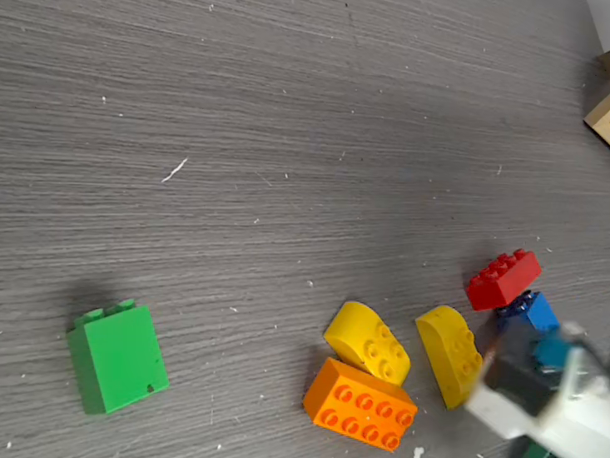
the point at (262, 456) depth value: 32.3 centimetres
the point at (506, 307) depth value: 47.9 centimetres
the point at (514, 225) depth value: 54.1 centimetres
the point at (585, 261) depth value: 59.9 centimetres
the point at (435, 440) depth value: 40.6 centimetres
the point at (181, 410) depth value: 30.2 centimetres
range to the point at (75, 0): 32.3 centimetres
